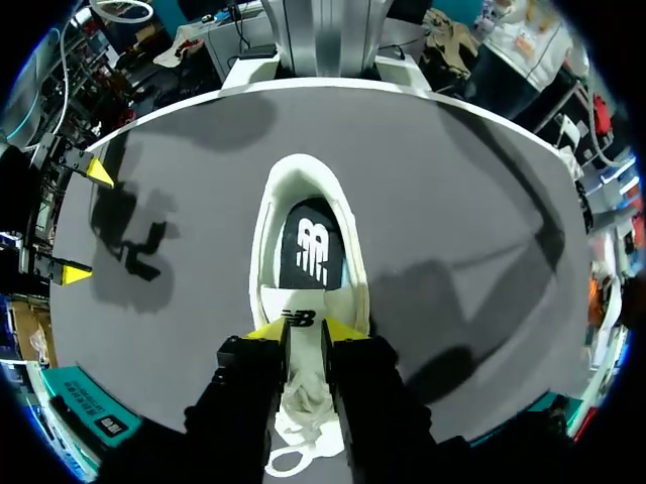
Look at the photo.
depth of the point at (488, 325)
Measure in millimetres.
Estimated at 201mm.

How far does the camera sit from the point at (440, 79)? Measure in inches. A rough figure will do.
Maybe 43in.

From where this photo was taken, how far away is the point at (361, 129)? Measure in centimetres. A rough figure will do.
Its depth is about 28cm.

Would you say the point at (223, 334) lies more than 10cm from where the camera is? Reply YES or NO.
YES

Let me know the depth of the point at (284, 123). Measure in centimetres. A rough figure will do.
Depth: 28cm.

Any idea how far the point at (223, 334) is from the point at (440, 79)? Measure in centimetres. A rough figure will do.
approx 198cm

